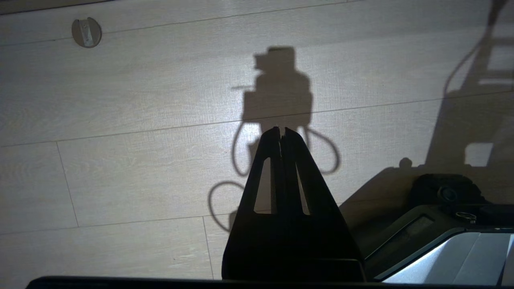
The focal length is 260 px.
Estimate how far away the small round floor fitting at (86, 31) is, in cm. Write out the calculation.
Real span ≈ 5.3 cm
Edges: (84, 19), (89, 48)
Apparent span = √((89 - 84)² + (48 - 19)²) = 29 px
Distance from the camera = focal length · real span / apparent span = 260 · 5.3 / 29 = 47.5 cm
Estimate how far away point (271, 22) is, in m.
0.492
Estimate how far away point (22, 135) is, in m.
0.556
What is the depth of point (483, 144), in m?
0.524
